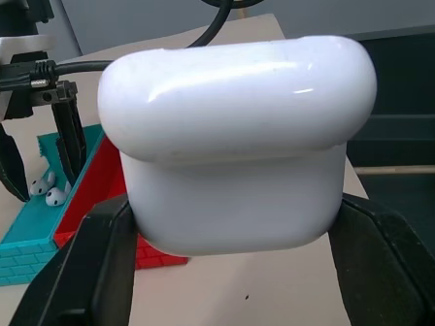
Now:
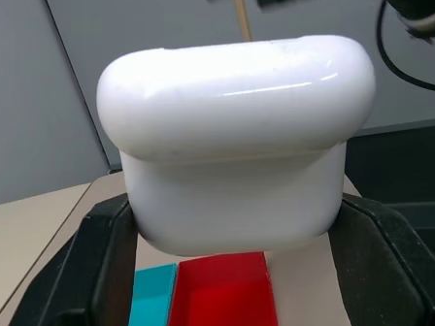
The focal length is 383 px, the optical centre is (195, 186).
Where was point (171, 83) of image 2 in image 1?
moved
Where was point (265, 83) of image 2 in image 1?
moved
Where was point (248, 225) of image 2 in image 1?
moved
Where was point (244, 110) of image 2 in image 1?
moved
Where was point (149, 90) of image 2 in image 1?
moved
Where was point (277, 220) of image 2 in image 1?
moved
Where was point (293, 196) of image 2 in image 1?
moved
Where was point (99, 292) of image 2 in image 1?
on the gripper
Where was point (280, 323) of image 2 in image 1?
hidden
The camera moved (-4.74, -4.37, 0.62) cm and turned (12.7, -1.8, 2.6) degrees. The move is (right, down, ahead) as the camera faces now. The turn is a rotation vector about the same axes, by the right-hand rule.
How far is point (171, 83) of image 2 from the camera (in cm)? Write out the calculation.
Match in image 1: it moved, so can't triangulate
Estimated depth ~ 6.7 cm
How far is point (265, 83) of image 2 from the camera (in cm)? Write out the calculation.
Match in image 1: it moved, so can't triangulate
Estimated depth ~ 6.6 cm
